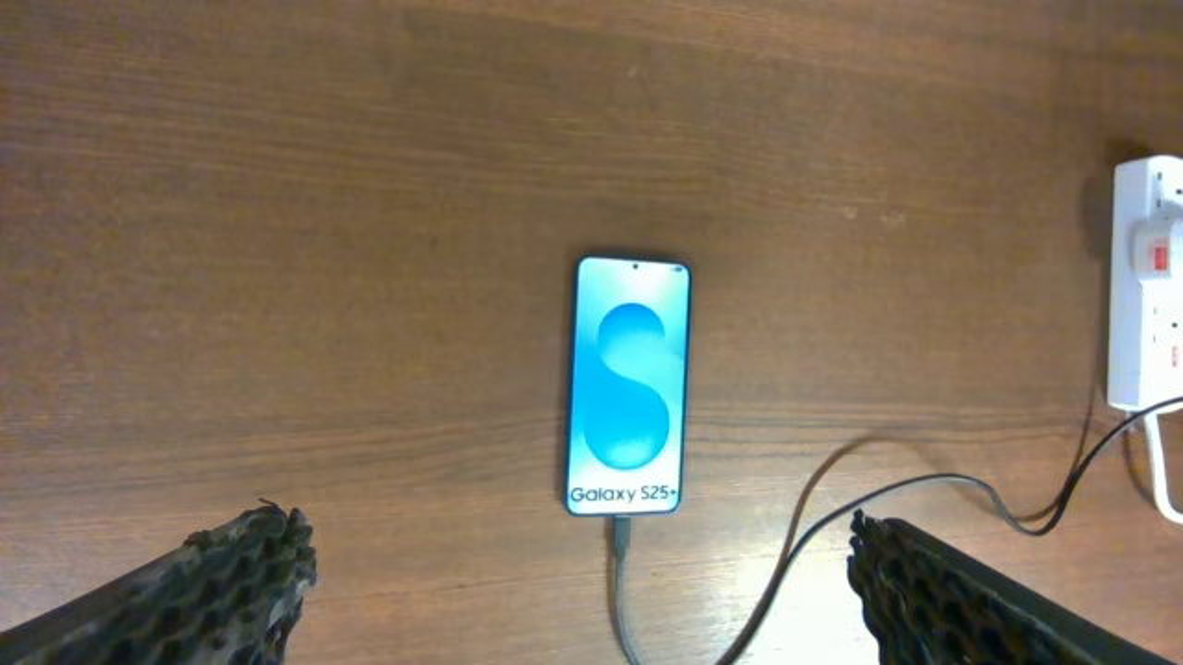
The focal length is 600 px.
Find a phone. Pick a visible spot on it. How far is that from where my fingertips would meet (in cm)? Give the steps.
Where the fingertips would meet: at (586, 545), depth ≈ 9.5 cm
Phone: at (631, 335), depth ≈ 37.0 cm
Forward = object depth − fingertip depth = 37.0 − 9.5 = 27.5 cm
Right of the fingertips ≈ 2.5 cm
Down from the fingertips ≈ -3.3 cm
Total distance = √(forward² + right² + down²) = √(27.5² + 2.5² + (-3.3)²) = 27.8 cm
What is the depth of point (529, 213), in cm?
36.2
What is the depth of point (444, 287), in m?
0.35
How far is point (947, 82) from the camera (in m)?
0.45
